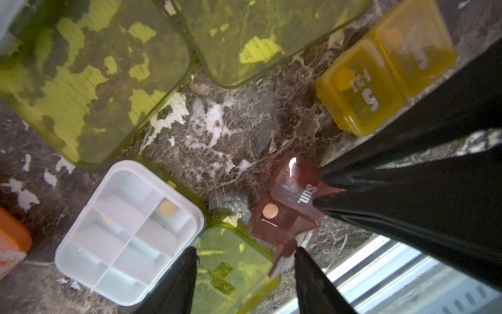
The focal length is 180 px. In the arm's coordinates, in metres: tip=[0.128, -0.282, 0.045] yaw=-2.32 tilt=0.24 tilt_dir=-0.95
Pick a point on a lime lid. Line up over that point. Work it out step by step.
Lime lid: pixel (233, 274)
Where the gripper would land: (242, 216)
Offset right in the picture ≈ -0.007 m
Offset up in the picture ≈ -0.049 m
Picture right, in the arm's axes = (cos(yaw), sin(yaw)) = (cos(-2.32), sin(-2.32)) = (-0.681, -0.732)
Picture up, in the arm's axes = (-sin(yaw), cos(yaw)) = (0.732, -0.681)
Move = offset right × picture right + offset up × picture up = -0.007 × (-0.681, -0.732) + (-0.049) × (0.732, -0.681) = (-0.031, 0.038) m
Goal = tip + move = (0.128, -0.282) + (-0.031, 0.038) = (0.097, -0.244) m
Length of the move = √((-0.031)² + 0.038²) = 0.049 m
Already lined up (within 0.02 m)? 0.049 ≥ 0.02, so no
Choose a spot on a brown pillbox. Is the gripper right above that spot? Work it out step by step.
Brown pillbox: pixel (271, 217)
Where the gripper would land: (242, 216)
Offset right in the picture ≈ 0.017 m
Offset up in the picture ≈ 0.011 m
Picture right, in the arm's axes = (cos(yaw), sin(yaw)) = (cos(-2.32), sin(-2.32)) = (-0.681, -0.732)
Picture up, in the arm's axes = (-sin(yaw), cos(yaw)) = (0.732, -0.681)
Move = offset right × picture right + offset up × picture up = 0.017 × (-0.681, -0.732) + 0.011 × (0.732, -0.681) = (-0.004, -0.020) m
Goal = tip + move = (0.128, -0.282) + (-0.004, -0.020) = (0.124, -0.302) m
Length of the move = √((-0.004)² + (-0.020)²) = 0.02040 m
Lined up (within 0.02 m)? 0.02040 ≥ 0.02, so no
